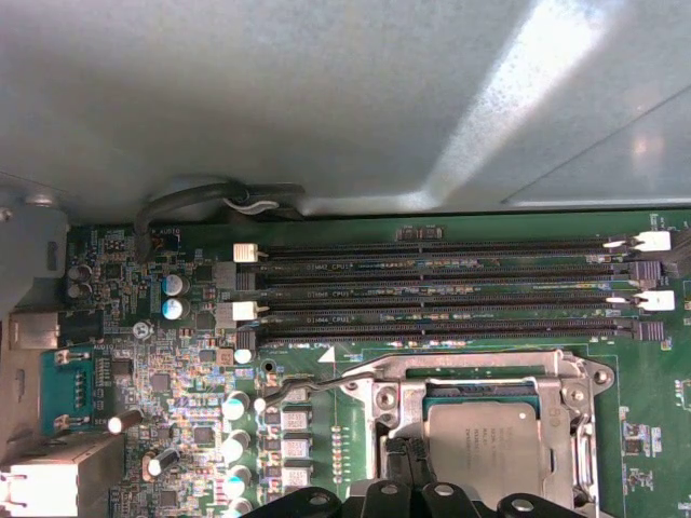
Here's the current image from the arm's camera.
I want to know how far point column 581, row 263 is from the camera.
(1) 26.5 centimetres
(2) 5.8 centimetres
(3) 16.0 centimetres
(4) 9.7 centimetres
3

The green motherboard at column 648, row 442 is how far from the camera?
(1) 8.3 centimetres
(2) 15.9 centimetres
2

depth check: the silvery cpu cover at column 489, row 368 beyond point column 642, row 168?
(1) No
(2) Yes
2

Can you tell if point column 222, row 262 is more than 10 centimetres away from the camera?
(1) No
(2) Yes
2

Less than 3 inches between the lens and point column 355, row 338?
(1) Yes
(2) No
2

